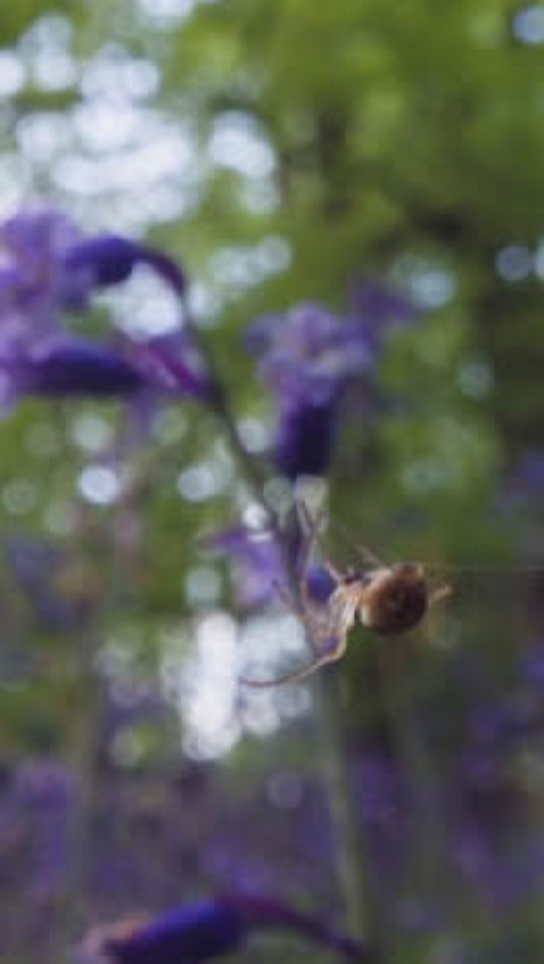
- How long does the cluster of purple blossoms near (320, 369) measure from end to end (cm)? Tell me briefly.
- The object referred to as the cluster of purple blossoms near (320, 369) is roughly 2.3cm long.
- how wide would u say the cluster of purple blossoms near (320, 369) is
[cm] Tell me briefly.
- The cluster of purple blossoms near (320, 369) has a width of 1.5cm.
